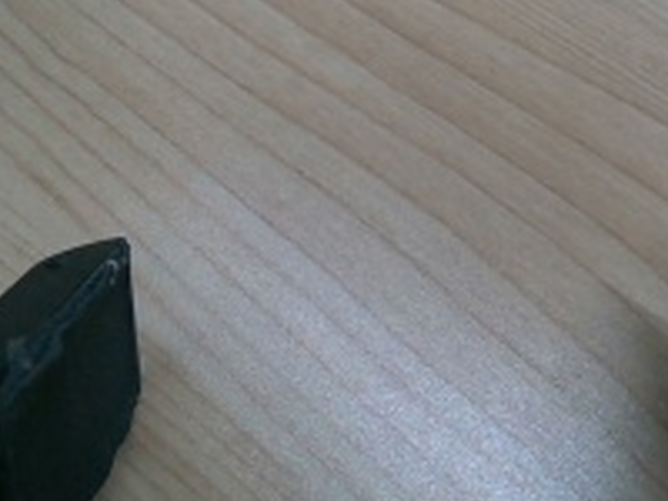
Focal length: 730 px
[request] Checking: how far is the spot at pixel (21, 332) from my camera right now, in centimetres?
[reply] I'd say 7 cm.
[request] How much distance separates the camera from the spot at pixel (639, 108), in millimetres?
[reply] 125 mm, roughly.
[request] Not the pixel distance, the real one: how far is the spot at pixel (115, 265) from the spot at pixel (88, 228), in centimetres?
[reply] Around 3 cm.
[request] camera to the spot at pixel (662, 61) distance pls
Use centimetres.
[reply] Approximately 13 cm.
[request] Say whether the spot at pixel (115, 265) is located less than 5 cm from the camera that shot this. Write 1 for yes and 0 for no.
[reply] 0
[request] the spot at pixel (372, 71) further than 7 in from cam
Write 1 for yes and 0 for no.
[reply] 0
